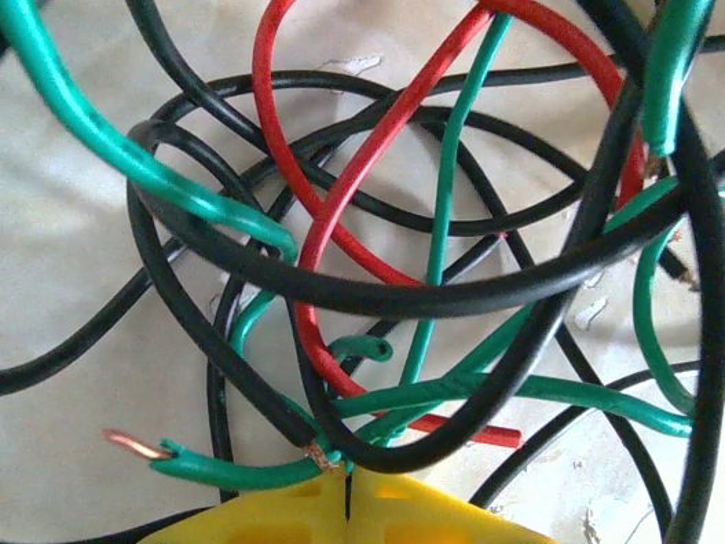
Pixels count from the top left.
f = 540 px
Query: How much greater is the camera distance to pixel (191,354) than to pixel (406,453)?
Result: approx. 0.032 m
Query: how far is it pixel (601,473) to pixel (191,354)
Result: approx. 0.093 m
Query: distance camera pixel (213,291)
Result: approx. 0.098 m
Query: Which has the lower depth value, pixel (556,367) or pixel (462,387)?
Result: pixel (462,387)
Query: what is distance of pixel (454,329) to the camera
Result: approx. 0.114 m
